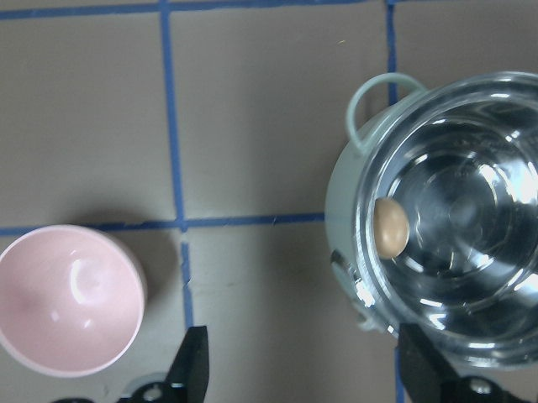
Query: Where does the pink bowl located at (67,297) sit laterally compared with the fingertips?
1: 10 inches left 2: 10 inches right
Result: 1
Query: How far does the arm still need to advance before the fingertips are even with the pink bowl located at (67,297)?
1: 11 inches 2: 3 inches 3: 5 inches
Result: 1
